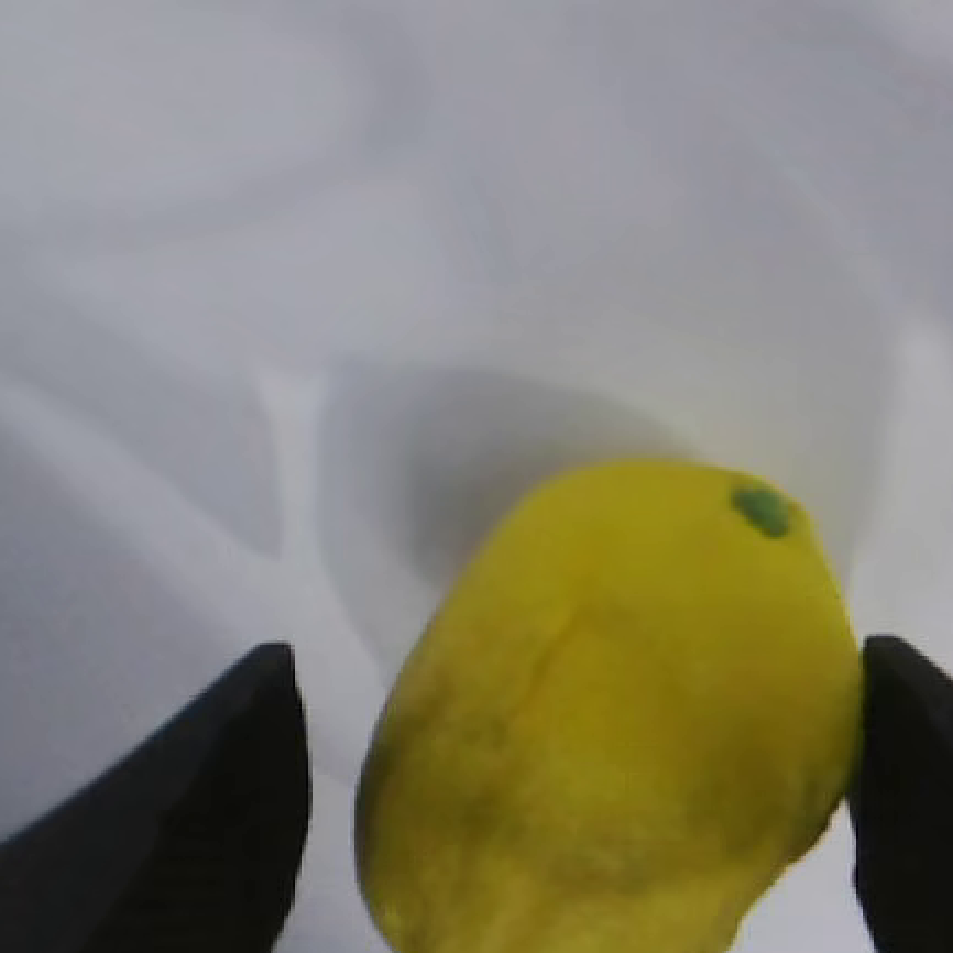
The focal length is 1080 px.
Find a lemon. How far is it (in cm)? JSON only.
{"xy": [617, 736], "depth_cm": 9.6}
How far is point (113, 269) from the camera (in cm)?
13.6
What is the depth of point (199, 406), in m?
0.141
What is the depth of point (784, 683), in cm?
10.0
